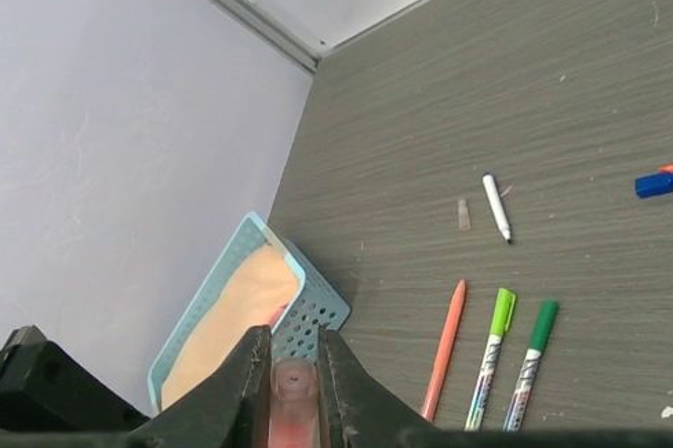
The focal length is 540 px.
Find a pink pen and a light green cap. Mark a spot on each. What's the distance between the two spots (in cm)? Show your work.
Pink pen: at (295, 378), depth: about 13.4 cm
Light green cap: at (504, 312), depth: about 44.9 cm
Difference across the image: about 17.1 cm
Depth difference = 44.9 - 13.4 = 31.5 cm
Straight-line distance = sqrt(difference across the image^2 + depth difference^2) = sqrt(17.1^2 + 31.5^2) = 35.8 cm
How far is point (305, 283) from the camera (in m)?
0.565
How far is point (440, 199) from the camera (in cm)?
56.9
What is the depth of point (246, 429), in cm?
8.2
